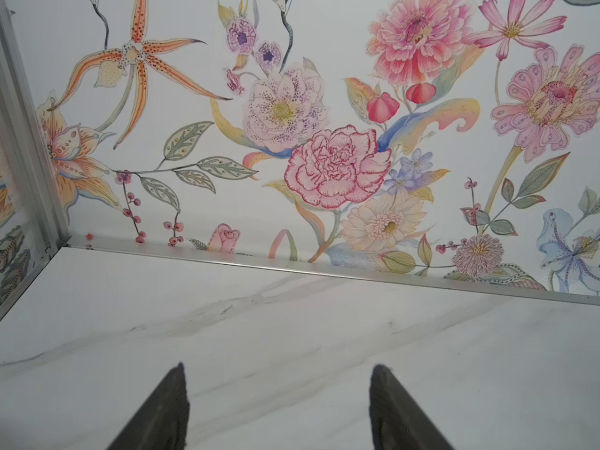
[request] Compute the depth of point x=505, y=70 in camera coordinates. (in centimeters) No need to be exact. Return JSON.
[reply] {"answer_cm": 42}
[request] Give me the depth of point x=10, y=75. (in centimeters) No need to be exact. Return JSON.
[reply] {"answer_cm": 35}
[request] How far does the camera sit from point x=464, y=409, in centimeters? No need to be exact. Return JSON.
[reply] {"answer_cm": 40}
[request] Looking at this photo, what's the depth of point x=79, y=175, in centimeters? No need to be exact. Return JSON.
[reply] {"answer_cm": 46}
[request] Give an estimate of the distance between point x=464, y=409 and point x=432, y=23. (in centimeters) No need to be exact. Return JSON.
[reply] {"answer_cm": 44}
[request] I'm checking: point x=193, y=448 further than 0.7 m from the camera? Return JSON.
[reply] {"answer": false}
